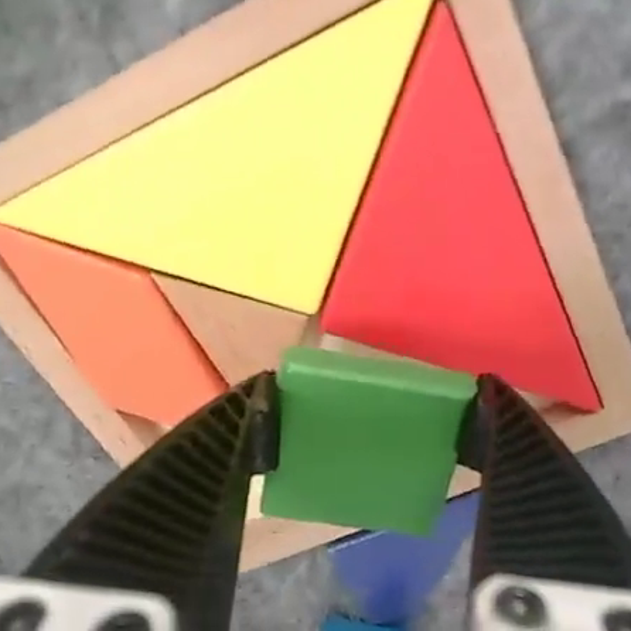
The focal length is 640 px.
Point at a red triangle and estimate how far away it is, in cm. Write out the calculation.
Location: (449, 249)
Edges: (331, 278), (522, 203)
Apparent size = sqrt((522 - 331)^2 + (278 - 203)^2) = 205 px
Actual size: about 4.3 cm
Distance = focal length * actual size / apparent size = 640 * 4.3 / 205 = 13.4 cm
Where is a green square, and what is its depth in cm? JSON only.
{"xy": [368, 449], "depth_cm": 12.5}
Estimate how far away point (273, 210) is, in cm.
13.0
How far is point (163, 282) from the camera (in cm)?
13.7
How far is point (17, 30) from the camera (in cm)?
12.3
